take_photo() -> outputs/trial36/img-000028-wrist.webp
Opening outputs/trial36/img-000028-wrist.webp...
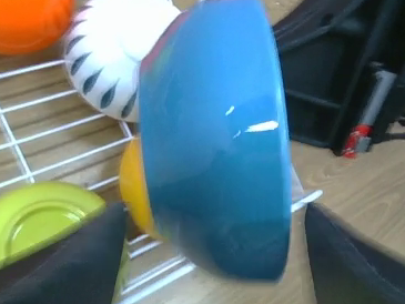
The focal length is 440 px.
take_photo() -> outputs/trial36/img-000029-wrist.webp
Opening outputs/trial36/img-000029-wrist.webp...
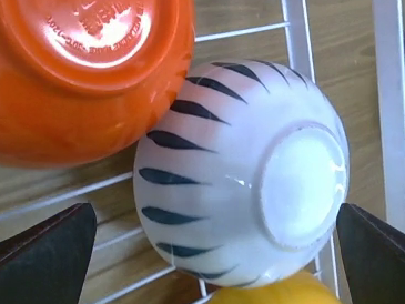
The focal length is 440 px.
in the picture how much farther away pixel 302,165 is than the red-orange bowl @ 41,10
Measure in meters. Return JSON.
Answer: {"result_m": 0.066}
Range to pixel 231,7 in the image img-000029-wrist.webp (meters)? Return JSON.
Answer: {"result_m": 0.270}
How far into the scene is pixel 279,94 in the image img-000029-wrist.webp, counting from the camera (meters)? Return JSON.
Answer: {"result_m": 0.180}
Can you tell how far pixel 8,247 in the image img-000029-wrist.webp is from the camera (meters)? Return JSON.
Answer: {"result_m": 0.107}
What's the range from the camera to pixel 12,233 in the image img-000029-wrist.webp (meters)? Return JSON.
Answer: {"result_m": 0.215}
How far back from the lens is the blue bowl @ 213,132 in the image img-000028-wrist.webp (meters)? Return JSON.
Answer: {"result_m": 0.128}
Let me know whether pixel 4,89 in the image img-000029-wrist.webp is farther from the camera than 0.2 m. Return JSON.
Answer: {"result": false}
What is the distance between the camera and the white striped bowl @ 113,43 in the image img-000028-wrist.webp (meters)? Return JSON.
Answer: {"result_m": 0.326}
